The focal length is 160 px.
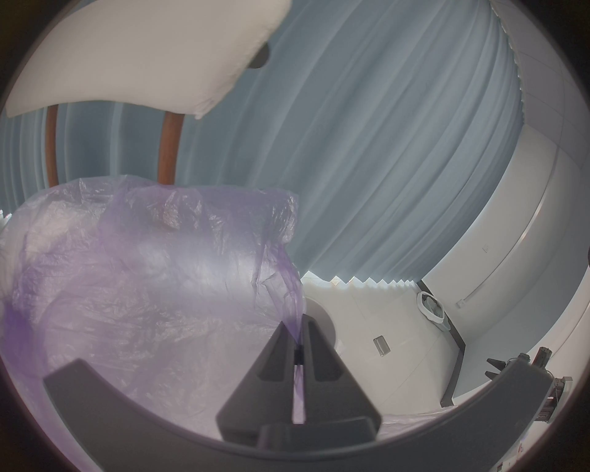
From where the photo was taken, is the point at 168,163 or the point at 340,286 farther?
the point at 340,286

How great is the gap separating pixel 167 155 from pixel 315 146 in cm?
40.8

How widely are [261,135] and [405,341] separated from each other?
4.637ft

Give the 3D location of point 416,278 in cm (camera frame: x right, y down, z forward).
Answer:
(142.6, 49.5, 156.2)

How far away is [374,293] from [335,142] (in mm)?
1159

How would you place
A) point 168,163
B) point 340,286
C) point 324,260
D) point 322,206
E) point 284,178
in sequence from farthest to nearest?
point 340,286 → point 324,260 → point 322,206 → point 284,178 → point 168,163

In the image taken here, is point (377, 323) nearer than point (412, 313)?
Yes

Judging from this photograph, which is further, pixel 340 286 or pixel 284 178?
pixel 340 286

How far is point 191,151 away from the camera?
0.988 feet

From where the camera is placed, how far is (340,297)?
37.25 inches

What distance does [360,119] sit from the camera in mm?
369

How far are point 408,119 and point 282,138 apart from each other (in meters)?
0.472

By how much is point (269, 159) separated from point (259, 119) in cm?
10.6

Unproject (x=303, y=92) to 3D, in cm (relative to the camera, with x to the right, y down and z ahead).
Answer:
(2.1, -35.7, 31.0)

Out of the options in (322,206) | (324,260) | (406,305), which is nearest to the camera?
(322,206)

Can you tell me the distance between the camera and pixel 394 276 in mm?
1241

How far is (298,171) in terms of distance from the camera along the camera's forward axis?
20.05 inches

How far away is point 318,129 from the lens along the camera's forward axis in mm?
433

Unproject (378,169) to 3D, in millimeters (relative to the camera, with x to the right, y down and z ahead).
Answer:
(311, -252, 524)

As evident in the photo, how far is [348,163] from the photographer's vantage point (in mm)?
551

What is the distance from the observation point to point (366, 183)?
562 mm

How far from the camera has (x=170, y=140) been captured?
0.155 meters

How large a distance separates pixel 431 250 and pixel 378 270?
0.617m
